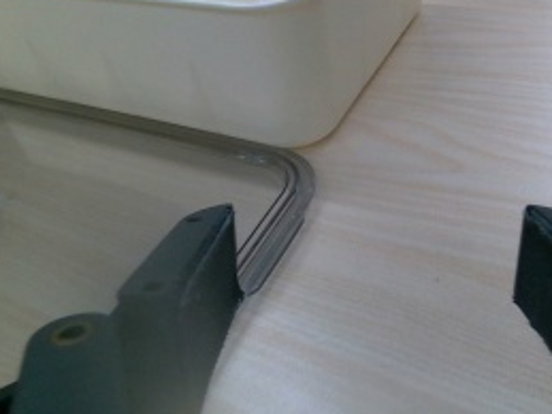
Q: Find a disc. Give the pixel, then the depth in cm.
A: No disc in this image.
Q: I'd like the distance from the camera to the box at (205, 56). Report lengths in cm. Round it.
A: Around 21 cm.
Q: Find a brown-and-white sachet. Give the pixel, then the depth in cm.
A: Not in frame.
